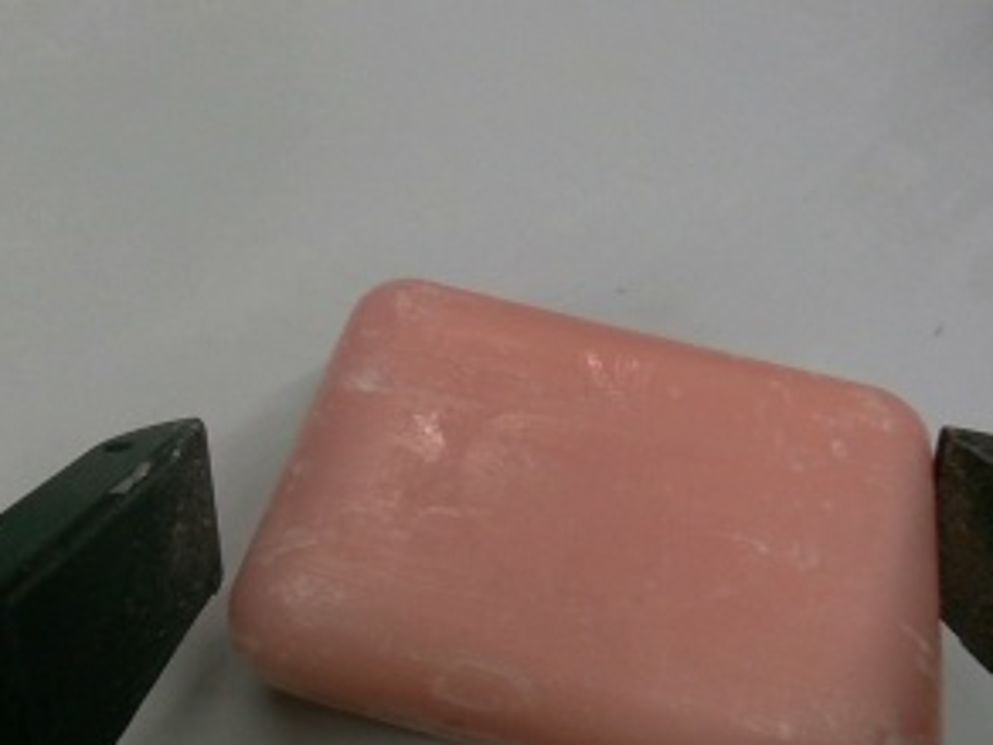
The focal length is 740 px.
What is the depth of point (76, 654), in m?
0.064
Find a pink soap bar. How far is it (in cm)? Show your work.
Location: (586, 569)
Endpoints: (282, 478), (937, 632)
Size in pixels = √((937 - 282)² + (632 - 478)²) = 673 px
Actual size ≈ 7.4 cm
Distance = focal length · actual size / size in pixels = 740 · 7.4 / 673 = 8.1 cm
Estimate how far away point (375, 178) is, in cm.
14.4
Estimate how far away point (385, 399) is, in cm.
8.8
